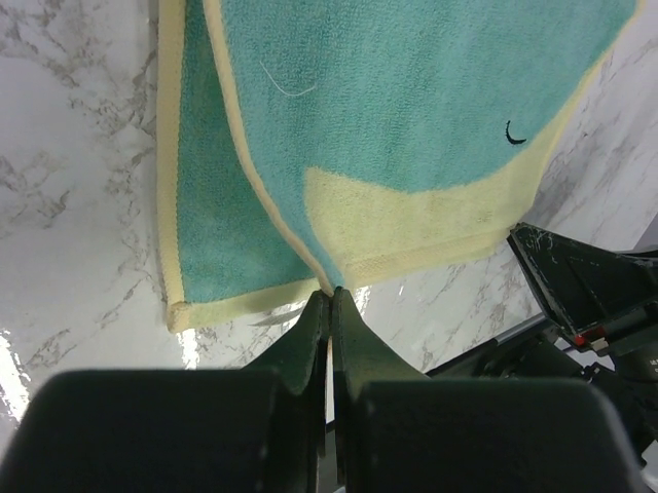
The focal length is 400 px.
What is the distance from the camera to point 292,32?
136 mm

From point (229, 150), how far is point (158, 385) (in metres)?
0.126

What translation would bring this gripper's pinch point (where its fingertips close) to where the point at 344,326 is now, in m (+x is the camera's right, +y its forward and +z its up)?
(0.004, -0.044, -0.002)

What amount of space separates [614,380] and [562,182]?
0.782ft

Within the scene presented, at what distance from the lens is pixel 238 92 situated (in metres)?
0.136

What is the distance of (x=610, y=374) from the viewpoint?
1.404 ft

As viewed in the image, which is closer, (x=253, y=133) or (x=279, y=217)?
(x=253, y=133)

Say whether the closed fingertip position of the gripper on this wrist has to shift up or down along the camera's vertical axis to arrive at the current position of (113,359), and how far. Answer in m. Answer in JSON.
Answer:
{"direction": "down", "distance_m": 0.030}

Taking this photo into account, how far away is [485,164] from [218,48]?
172 millimetres

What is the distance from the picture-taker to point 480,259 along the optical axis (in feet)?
1.053

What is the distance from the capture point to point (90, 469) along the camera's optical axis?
0.031 metres

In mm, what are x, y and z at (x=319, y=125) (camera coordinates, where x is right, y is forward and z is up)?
(-6, 163, 49)

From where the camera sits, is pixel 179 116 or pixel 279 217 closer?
pixel 179 116

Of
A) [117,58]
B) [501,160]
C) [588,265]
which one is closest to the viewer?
[117,58]

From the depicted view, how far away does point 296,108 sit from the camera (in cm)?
15.3

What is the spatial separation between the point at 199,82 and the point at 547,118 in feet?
0.708

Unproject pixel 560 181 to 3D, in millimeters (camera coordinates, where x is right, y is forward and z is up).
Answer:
(187, 330, 55)

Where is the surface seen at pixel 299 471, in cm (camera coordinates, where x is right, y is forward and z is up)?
(-0.6, 6.3, -3.5)

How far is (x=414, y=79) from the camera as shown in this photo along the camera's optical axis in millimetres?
177

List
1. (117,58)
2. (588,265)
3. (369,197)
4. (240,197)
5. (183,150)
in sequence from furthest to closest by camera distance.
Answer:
(588,265)
(369,197)
(240,197)
(183,150)
(117,58)

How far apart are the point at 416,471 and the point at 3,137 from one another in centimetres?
13.6

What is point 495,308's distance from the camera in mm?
398

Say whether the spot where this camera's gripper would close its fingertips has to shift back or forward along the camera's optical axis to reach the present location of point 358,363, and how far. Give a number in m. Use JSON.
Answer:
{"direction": "back", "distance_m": 0.067}

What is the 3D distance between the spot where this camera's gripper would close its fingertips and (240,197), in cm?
5.4

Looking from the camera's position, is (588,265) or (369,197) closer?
(369,197)

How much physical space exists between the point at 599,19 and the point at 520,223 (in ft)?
0.435

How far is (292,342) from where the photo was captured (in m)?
0.095
